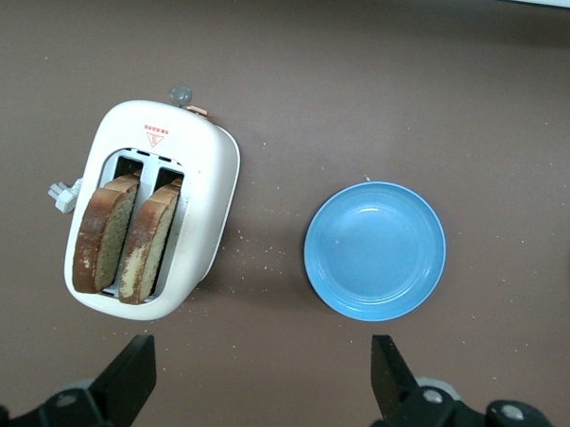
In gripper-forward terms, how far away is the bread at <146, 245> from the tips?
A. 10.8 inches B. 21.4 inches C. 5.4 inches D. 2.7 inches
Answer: C.
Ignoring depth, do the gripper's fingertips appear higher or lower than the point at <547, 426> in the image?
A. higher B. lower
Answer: A.
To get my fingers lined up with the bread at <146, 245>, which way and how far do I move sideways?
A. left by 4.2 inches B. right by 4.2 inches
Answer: A.
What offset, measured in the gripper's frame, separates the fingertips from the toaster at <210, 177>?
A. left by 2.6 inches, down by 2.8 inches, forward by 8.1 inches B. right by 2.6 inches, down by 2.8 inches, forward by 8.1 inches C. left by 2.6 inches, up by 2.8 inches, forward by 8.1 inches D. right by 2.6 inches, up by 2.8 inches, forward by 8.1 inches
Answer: C.
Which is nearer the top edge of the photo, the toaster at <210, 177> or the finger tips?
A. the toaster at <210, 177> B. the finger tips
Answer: A.
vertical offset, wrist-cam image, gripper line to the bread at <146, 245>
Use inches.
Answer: Up by 0.7 inches.
